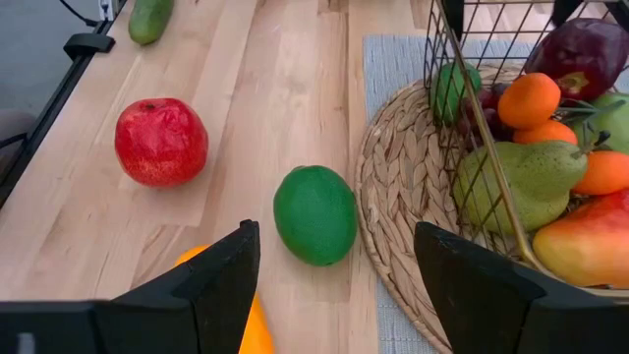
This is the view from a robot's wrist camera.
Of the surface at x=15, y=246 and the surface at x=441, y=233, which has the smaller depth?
the surface at x=441, y=233
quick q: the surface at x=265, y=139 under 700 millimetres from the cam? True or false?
true
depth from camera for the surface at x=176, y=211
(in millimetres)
303 millimetres
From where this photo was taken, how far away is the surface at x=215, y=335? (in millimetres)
68 millimetres
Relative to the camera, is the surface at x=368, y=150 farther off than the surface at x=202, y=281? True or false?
true
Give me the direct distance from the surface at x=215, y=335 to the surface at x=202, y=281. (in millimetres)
13 millimetres
